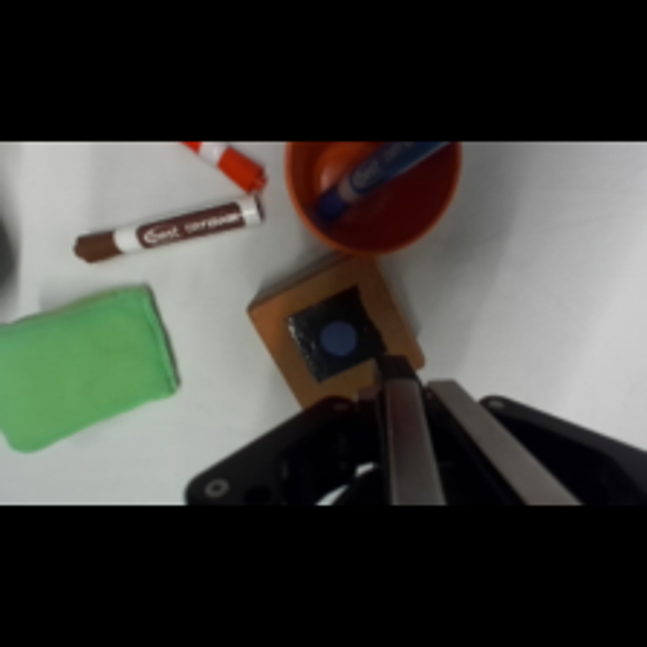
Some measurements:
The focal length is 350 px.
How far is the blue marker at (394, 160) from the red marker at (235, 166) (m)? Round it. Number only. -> 0.11
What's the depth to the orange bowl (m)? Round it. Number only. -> 0.22
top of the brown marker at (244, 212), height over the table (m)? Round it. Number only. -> 0.02
